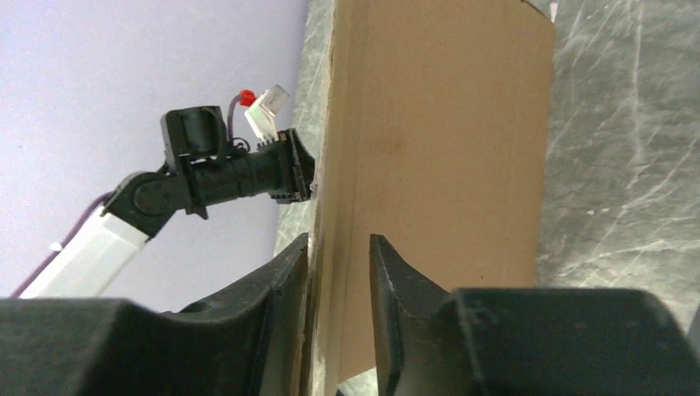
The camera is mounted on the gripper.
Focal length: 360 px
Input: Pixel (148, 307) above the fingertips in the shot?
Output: no
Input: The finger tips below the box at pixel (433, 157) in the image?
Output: yes
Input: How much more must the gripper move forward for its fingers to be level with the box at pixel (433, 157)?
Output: 2.6 inches
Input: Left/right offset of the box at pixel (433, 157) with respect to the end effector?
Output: right 1.9 inches
